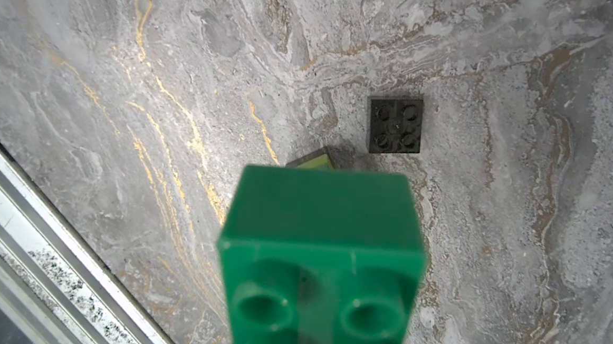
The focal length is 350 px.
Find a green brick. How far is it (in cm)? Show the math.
Location: (322, 254)
Edges: (227, 308), (407, 322)
Apparent size = √((407 − 227)² + (322 − 308)²) = 181 px
Actual size ≈ 2.8 cm
Distance from the camera = focal length × actual size / apparent size = 350 × 2.8 / 181 = 5.4 cm
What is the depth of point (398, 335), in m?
0.060
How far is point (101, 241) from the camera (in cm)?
26.1
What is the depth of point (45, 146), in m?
0.244
